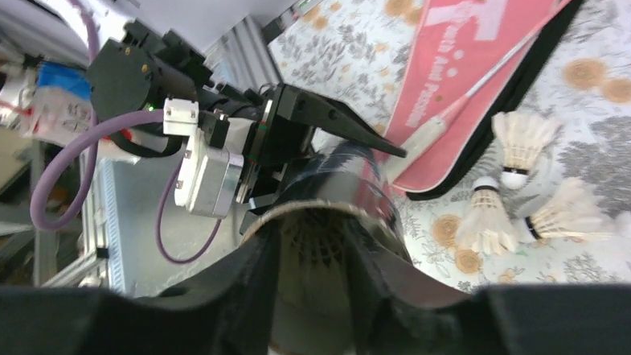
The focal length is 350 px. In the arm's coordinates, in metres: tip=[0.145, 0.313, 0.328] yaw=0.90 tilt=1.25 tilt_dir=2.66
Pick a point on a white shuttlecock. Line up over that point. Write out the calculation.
White shuttlecock: pixel (524, 131)
Going straight down, the gripper lands at: (335, 233)
Offset right in the picture ≈ 0.107 m
Offset up in the picture ≈ 0.137 m
Picture right, in the arm's axes = (cos(yaw), sin(yaw)) = (cos(0.90), sin(0.90)) = (0.622, 0.783)
Picture up, in the arm's axes = (-sin(yaw), cos(yaw)) = (-0.783, 0.622)
Move = offset right × picture right + offset up × picture up = 0.107 × (0.622, 0.783) + 0.137 × (-0.783, 0.622) = (-0.041, 0.169) m
New position = tip + move = (0.145, 0.313) + (-0.041, 0.169) = (0.104, 0.482) m
Length of the move = √((-0.041)² + 0.169²) = 0.174 m
Already lined up (within 0.02 m)? 0.174 ≥ 0.02, so no
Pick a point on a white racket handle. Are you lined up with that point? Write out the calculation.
White racket handle: pixel (432, 130)
Going straight down, the gripper lands at: (335, 233)
Offset right in the picture ≈ 0.013 m
Offset up in the picture ≈ 0.166 m
Picture right, in the arm's axes = (cos(yaw), sin(yaw)) = (cos(0.90), sin(0.90)) = (0.622, 0.783)
Picture up, in the arm's axes = (-sin(yaw), cos(yaw)) = (-0.783, 0.622)
Move = offset right × picture right + offset up × picture up = 0.013 × (0.622, 0.783) + 0.166 × (-0.783, 0.622) = (-0.122, 0.113) m
New position = tip + move = (0.145, 0.313) + (-0.122, 0.113) = (0.023, 0.426) m
Length of the move = √((-0.122)² + 0.113²) = 0.166 m
Lined up (within 0.02 m)? 0.166 ≥ 0.02, so no
